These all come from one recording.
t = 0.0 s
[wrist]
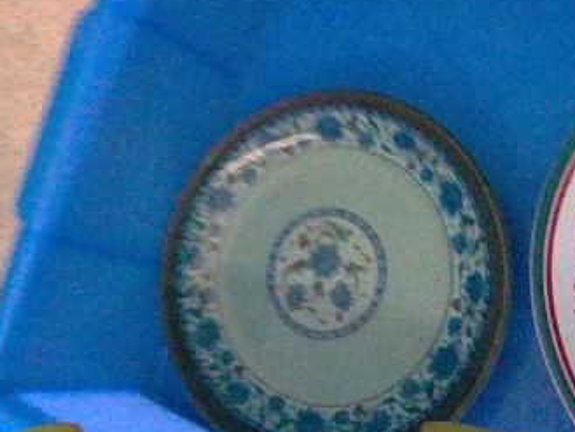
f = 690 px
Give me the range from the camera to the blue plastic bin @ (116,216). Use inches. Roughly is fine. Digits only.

11

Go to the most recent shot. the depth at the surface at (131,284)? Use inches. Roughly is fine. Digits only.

12

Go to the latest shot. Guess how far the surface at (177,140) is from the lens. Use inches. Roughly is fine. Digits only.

12

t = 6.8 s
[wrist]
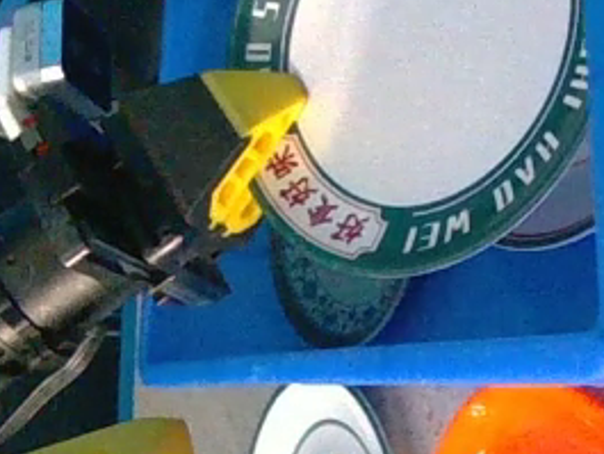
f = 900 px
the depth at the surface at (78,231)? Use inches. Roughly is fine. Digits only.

13

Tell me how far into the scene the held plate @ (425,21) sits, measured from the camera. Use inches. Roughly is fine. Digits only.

13

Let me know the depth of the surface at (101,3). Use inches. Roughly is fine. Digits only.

30

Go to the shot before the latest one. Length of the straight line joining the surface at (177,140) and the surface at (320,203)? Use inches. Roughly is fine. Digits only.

3

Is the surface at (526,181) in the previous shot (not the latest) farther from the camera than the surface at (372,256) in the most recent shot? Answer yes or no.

No.

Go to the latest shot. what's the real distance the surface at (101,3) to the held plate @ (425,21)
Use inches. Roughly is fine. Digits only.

19

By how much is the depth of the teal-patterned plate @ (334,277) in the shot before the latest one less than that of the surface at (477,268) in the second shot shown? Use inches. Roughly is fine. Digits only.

5

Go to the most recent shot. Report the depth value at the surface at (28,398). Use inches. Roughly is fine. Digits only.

15

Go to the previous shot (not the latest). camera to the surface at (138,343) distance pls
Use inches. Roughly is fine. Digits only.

12

